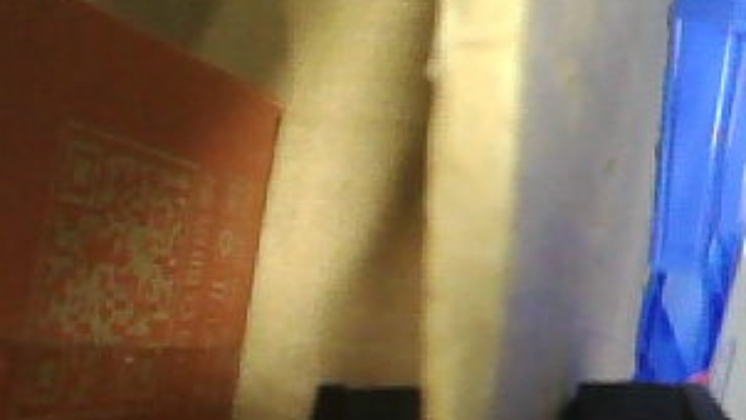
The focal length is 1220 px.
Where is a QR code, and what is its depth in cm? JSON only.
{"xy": [117, 235], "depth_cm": 21.3}
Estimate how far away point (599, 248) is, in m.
0.125
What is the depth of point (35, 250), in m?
0.192
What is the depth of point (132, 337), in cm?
21.8
